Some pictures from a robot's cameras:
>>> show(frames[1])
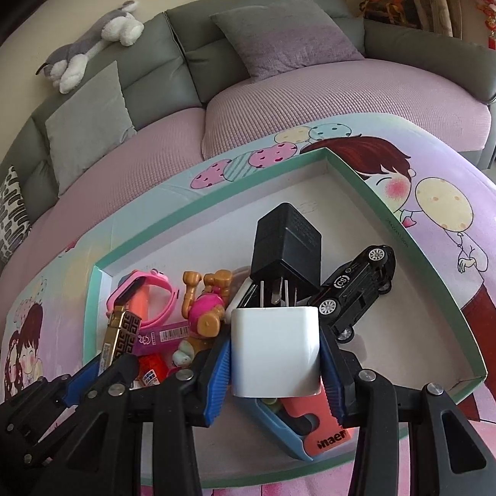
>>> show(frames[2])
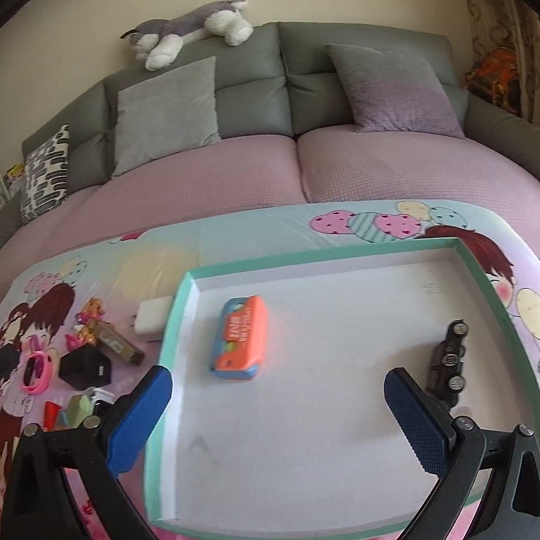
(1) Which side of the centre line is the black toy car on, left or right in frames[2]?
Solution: right
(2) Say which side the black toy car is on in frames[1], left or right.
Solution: right
